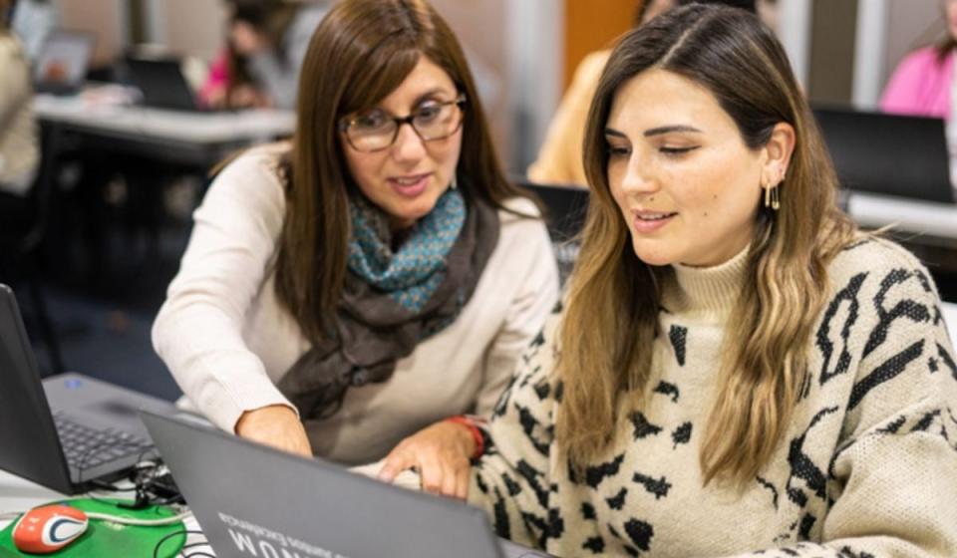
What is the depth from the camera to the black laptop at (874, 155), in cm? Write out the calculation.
Opposite edges: (813, 107), (953, 202)
Actual span across the view ≈ 43.8 cm
Span in pixels = √((953 - 813)² + (202 - 107)²) = 169 px
Focal length ≈ 1160 px
Depth = focal length × actual span / span in pixels = 1160 × 43.8 / 169 = 300.6 cm
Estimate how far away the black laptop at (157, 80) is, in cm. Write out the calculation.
Opposite edges: (124, 58), (197, 109)
Actual span across the view ≈ 39.5 cm
Span in pixels = √((197 - 124)² + (109 - 58)²) = 89 px
Depth = focal length × actual span / span in pixels = 1160 × 39.5 / 89 = 514.8 cm
